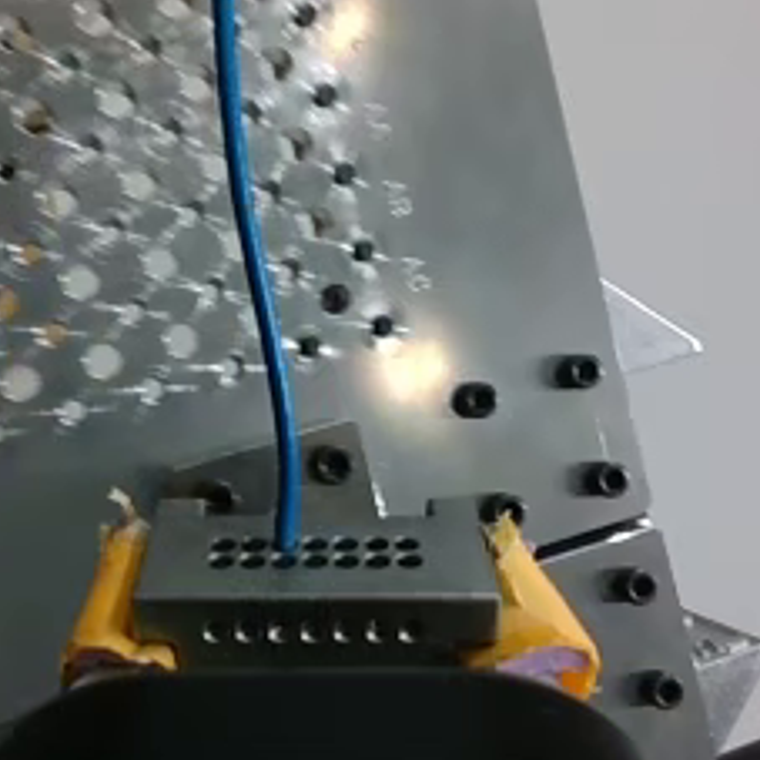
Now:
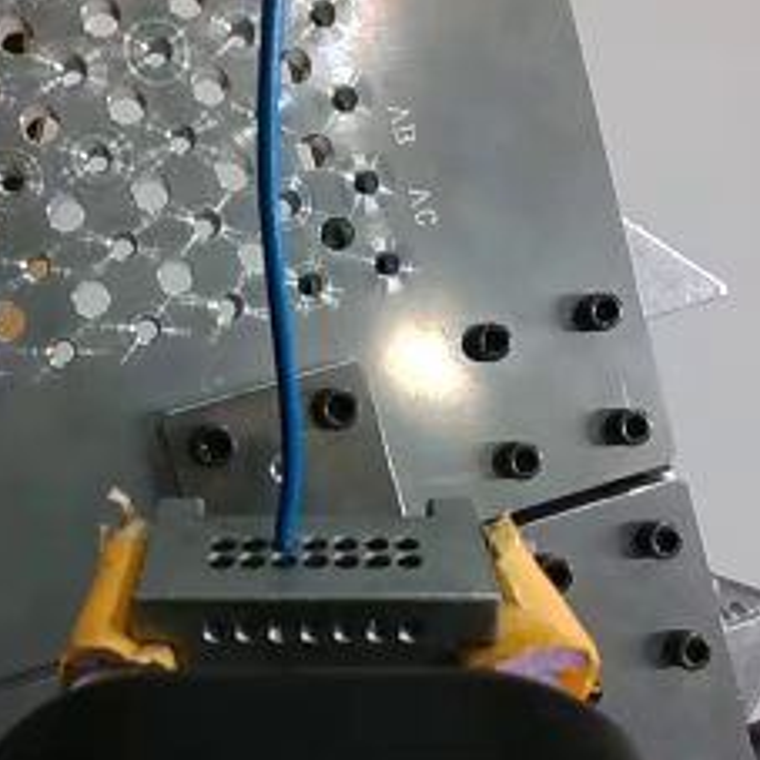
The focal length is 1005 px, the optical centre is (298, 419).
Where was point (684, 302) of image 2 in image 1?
[661, 358]
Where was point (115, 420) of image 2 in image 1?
[123, 476]
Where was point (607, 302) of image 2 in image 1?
[588, 364]
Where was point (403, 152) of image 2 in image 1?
[399, 226]
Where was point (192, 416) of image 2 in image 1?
[196, 472]
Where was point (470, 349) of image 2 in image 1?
[459, 407]
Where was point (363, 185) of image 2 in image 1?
[360, 254]
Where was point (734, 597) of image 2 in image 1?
[706, 634]
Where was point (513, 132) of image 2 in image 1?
[500, 203]
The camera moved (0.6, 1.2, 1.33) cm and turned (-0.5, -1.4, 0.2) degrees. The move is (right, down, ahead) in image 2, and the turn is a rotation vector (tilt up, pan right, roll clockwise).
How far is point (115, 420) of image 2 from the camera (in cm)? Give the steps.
Match in image 1: (123, 476)
Lens distortion: small
Corrected for the turn = (123, 476) rotated by (0.5, 1.4, -0.2) degrees = (148, 468)
Shift in y = 468 - 420 = 48 px
Pixels from centre = 468 - 419 = 49 px
Depth = (focal length × move down - pixels from centre × move ahead) / shift = (1005 × 1.2 - 49 × 1.33) / 48 = (1206 - 65.17) / 48 = 1140.83 / 48 = 23.8 cm
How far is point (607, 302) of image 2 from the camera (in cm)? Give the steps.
Match in image 1: (588, 364)
Lens distortion: small
Corrected for the turn = (588, 364) rotated by (0.5, 1.4, -0.2) degrees = (615, 354)
Shift in y = 354 - 302 = 52 px
Pixels from centre = 354 - 419 = -65 px
Depth = (focal length × move down - pixels from centre × move ahead) / shift = (1005 × 1.2 - (-65) × 1.33) / 52 = (1206 - (-86.45)) / 52 = 1292.45 / 52 = 24.9 cm
